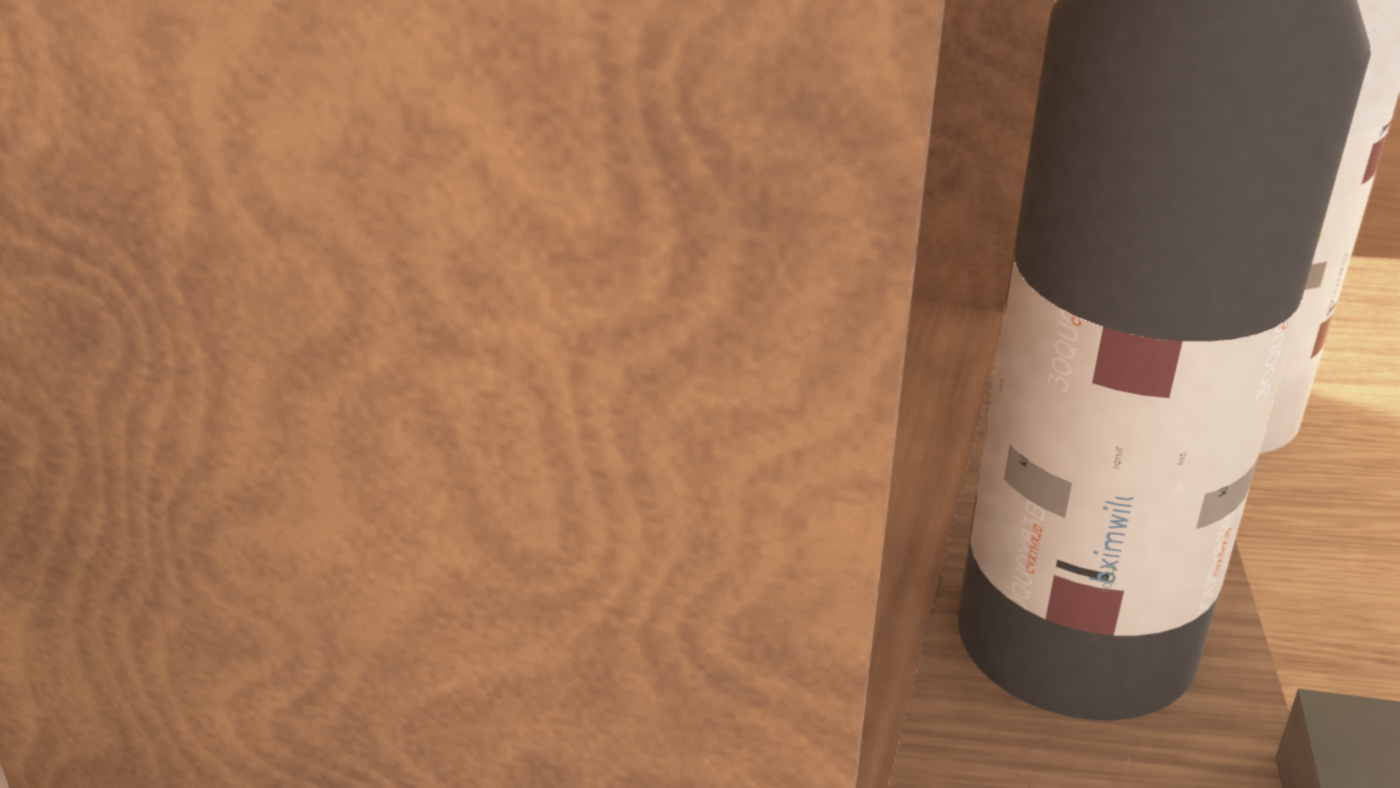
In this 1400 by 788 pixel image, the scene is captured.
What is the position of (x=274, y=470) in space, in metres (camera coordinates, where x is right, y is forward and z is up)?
(-0.099, 0.352, -0.018)

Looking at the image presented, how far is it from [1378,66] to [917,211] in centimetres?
36.9

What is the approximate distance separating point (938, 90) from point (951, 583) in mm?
237

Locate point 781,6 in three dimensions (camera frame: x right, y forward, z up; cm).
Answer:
(1.4, 25.6, 6.6)

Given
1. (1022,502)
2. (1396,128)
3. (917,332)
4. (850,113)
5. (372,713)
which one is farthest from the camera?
(1396,128)

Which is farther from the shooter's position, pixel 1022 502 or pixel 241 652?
pixel 1022 502

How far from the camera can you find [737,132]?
0.890 feet

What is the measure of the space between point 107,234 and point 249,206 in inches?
1.53

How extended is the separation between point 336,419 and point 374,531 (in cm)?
3.1

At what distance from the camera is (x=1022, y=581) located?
507mm

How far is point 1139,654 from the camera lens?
50.7 cm

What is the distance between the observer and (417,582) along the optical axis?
14.13 inches

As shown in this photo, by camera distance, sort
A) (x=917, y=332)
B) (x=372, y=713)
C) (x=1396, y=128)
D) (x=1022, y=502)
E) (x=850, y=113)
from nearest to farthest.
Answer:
1. (x=850, y=113)
2. (x=372, y=713)
3. (x=1022, y=502)
4. (x=917, y=332)
5. (x=1396, y=128)

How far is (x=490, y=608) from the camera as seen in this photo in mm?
357

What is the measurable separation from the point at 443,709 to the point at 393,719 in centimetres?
1.7

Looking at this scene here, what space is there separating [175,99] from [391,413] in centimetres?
7.9

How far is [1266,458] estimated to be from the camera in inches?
25.80

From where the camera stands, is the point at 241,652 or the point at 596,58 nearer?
the point at 596,58

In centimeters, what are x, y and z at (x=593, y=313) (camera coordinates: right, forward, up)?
(-2.1, 30.2, 1.6)

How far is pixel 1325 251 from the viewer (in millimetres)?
602

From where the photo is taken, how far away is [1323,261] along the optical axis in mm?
605

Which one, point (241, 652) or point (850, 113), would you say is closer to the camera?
point (850, 113)

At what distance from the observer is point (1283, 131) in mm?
402
